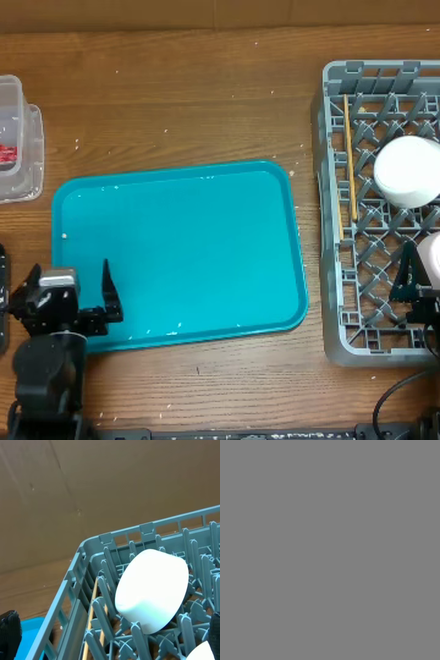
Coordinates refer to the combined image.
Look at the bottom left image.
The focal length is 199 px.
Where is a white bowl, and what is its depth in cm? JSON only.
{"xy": [153, 590], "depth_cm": 22.8}
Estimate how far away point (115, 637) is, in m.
0.293
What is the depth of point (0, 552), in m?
0.671
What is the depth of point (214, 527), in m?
0.367
